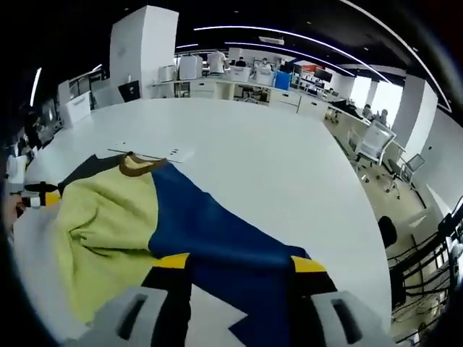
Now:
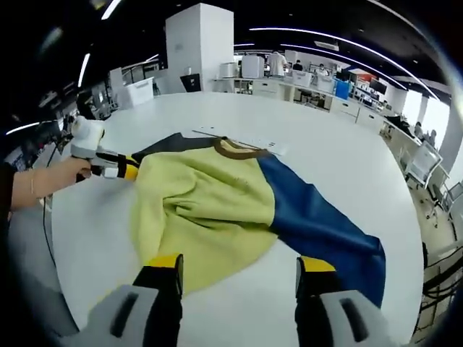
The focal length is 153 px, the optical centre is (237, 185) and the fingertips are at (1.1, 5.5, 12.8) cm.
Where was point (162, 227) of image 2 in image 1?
[70, 260]
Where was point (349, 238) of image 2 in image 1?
[252, 255]
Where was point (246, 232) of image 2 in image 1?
[130, 260]
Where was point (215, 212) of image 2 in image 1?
[105, 240]
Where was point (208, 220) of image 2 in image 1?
[103, 249]
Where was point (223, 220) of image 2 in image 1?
[113, 249]
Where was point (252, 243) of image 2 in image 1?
[135, 272]
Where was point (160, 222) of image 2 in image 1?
[70, 254]
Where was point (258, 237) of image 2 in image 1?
[140, 264]
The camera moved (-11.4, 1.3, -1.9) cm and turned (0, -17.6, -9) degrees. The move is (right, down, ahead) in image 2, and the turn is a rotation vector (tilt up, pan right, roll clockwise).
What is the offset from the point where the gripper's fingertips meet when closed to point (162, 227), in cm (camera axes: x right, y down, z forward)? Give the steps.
In image 1: (70, 260)
Lens distortion: too large to triangulate
Depth ~ 19.6 cm
Right of the camera ~ -10.9 cm
Down from the camera ~ 6.0 cm
Offset = (right, down, depth) - fingertips = (-10.9, 6.0, 19.6) - (1.1, 5.5, 12.8) = (-12.0, 0.5, 6.8) cm
If I closed now, would that point be between the fingertips? no
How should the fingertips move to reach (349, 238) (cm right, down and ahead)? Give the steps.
In image 1: (252, 255)
Lens distortion: too large to triangulate
Depth ~ 17.7 cm
Right of the camera ~ 17.0 cm
Down from the camera ~ 8.0 cm
Offset = (right, down, depth) - fingertips = (17.0, 8.0, 17.7) - (1.1, 5.5, 12.8) = (15.9, 2.5, 4.9) cm
If I closed now, would that point be between the fingertips? no
